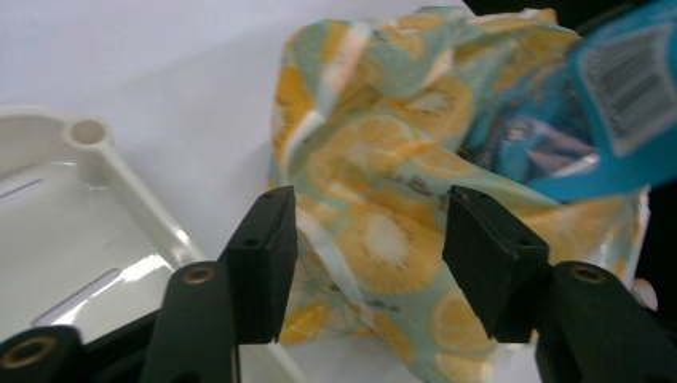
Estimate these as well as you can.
Give me the depth of the spot at column 128, row 195.
a) 9.8 cm
b) 16.0 cm
Answer:
b
Hey, which is nearer the camera, the spot at column 208, row 77 or the spot at column 535, row 319?
a) the spot at column 208, row 77
b) the spot at column 535, row 319
Answer:
b
Checking: how far is the spot at column 454, row 74 from the spot at column 535, row 319?
a) 12.5 cm
b) 2.8 cm
c) 26.4 cm
d) 5.9 cm
Answer:
a
